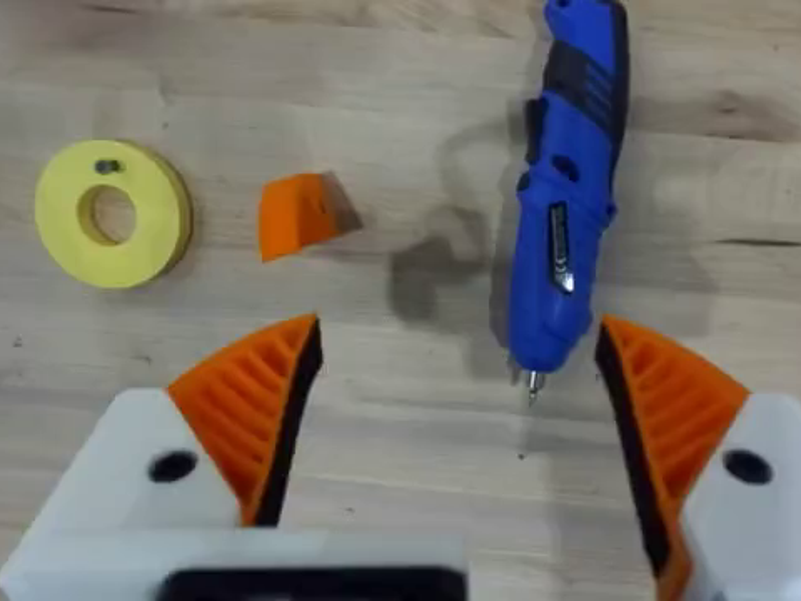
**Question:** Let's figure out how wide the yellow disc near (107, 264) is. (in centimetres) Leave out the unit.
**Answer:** 9.2

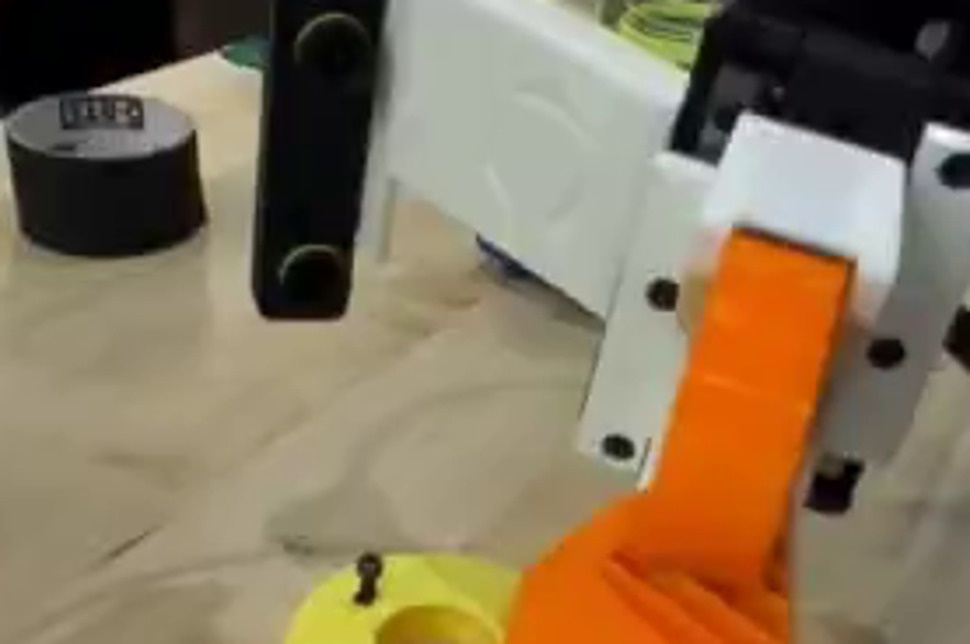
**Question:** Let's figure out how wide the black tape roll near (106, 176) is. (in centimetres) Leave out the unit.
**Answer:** 8.0

